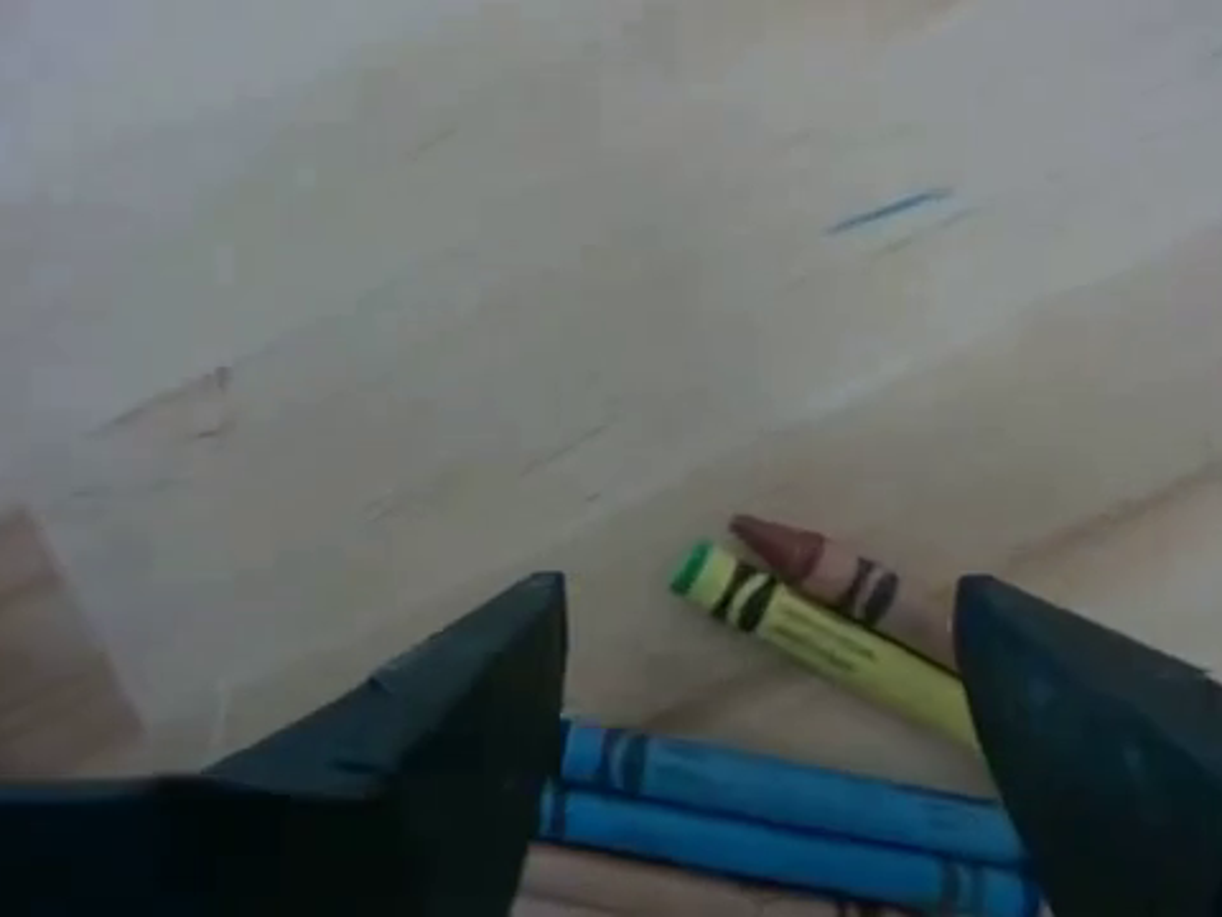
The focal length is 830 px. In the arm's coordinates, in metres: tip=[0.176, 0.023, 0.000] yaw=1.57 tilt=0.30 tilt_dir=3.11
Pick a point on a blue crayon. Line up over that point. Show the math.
Blue crayon: at (678, 773)
Spot straight below the gripper: (761, 599)
Error right in the image ≈ -0.012 m
Error up in the image ≈ -0.024 m
Image right, in the arm's axes = (cos(yaw), sin(yaw)) = (cos(1.57), sin(1.57)) = (0.001, 1.000)
Image up, in the arm's axes = (-sin(yaw), cos(yaw)) = (-1.000, 0.001)
Move = error right × image right + error up × image up = -0.012 × (0.001, 1.000) + (-0.024) × (-1.000, 0.001) = (0.024, -0.012) m
Goal = tip + move = (0.176, 0.023) + (0.024, -0.012) = (0.200, 0.011) m
Length of the move = √(0.024² + (-0.012)²) = 0.027 m
Lined up before moving (within 0.02 m)? 0.027 ≥ 0.02, so no
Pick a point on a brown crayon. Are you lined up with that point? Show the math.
Brown crayon: at (571, 877)
Spot straight below the gripper: (761, 599)
Error right in the image ≈ -0.028 m
Error up in the image ≈ -0.043 m
Image right, in the arm's axes = (cos(yaw), sin(yaw)) = (cos(1.57), sin(1.57)) = (0.001, 1.000)
Image up, in the arm's axes = (-sin(yaw), cos(yaw)) = (-1.000, 0.001)
Move = error right × image right + error up × image up = -0.028 × (0.001, 1.000) + (-0.043) × (-1.000, 0.001) = (0.043, -0.028) m
Goal = tip + move = (0.176, 0.023) + (0.043, -0.028) = (0.219, -0.005) m
Length of the move = √(0.043² + (-0.028)²) = 0.051 m
Lined up (within 0.02 m)? 0.051 ≥ 0.02, so no
